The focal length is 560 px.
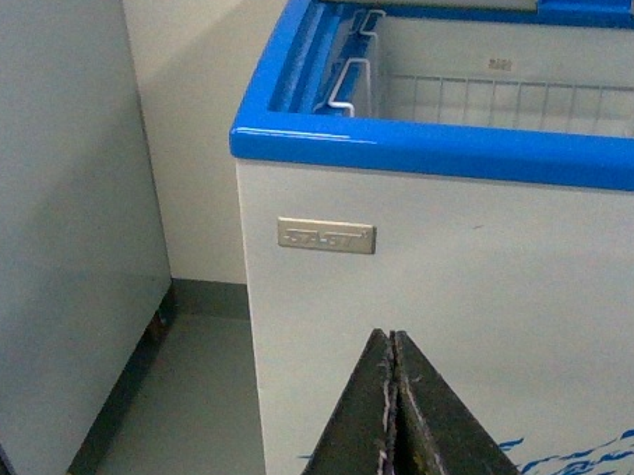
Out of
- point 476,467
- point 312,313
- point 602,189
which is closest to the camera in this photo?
point 476,467

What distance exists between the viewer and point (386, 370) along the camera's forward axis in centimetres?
8.5

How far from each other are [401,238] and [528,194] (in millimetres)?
90

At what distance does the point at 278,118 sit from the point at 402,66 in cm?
50.9

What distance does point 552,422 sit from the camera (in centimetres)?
46.7

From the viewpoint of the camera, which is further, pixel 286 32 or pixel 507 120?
pixel 507 120

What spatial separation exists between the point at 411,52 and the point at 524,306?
526 millimetres

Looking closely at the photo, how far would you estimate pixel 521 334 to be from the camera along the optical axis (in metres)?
0.420

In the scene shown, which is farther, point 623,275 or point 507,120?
point 507,120

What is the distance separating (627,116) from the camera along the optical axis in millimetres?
828

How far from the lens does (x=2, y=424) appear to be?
28.55 inches

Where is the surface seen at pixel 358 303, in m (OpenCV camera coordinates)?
(0.032, 0.051, 0.433)

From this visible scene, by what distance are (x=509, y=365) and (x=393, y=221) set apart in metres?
0.160

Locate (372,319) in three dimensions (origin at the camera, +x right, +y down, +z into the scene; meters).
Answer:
(0.044, 0.064, 0.439)

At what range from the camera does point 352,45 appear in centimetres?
61.7

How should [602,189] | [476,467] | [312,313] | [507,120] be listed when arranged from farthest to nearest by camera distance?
[507,120]
[312,313]
[602,189]
[476,467]

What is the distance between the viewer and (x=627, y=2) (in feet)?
1.580

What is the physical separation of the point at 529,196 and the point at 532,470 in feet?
0.954

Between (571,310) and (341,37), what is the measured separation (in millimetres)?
354

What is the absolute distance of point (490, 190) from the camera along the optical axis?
360mm

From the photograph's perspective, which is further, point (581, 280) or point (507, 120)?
point (507, 120)

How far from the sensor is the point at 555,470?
1.648 feet

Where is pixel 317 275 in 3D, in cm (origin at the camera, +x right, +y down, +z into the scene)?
(0.1, 2.9, 42.6)
